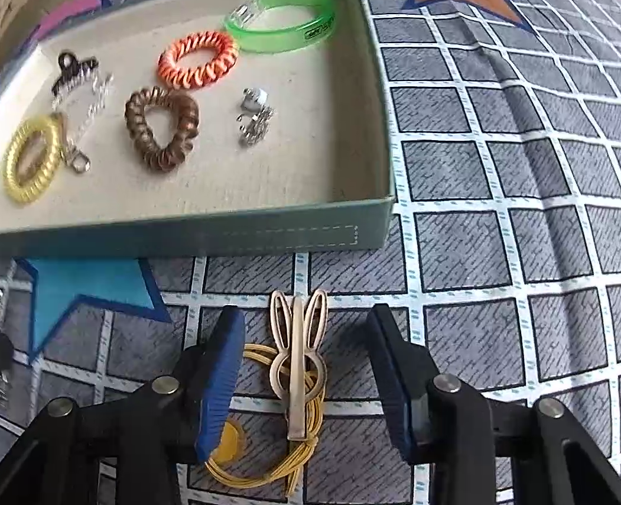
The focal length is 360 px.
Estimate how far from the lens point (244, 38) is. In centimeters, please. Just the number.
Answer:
19.4
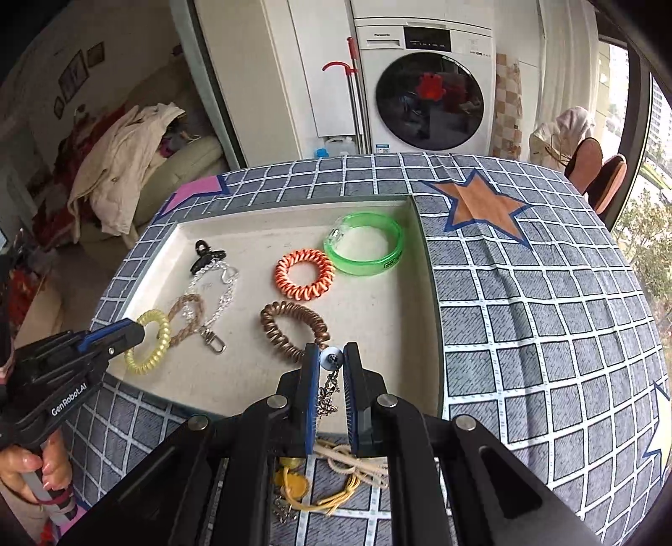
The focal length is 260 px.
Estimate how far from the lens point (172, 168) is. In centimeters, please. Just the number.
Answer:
76.7
